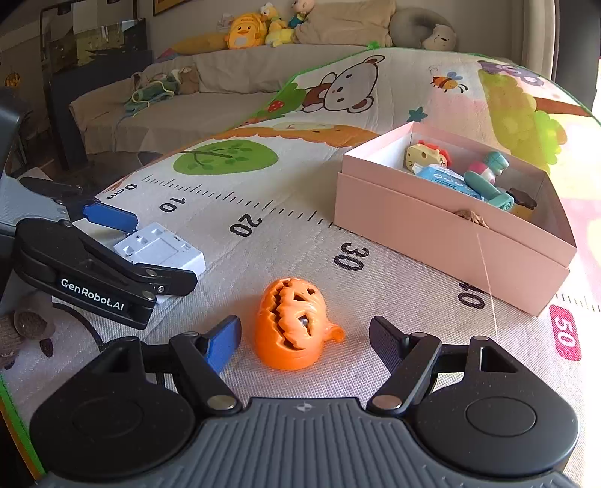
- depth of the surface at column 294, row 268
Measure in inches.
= 8.3
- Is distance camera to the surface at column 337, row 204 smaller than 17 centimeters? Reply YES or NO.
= NO
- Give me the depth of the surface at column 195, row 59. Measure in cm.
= 139.3
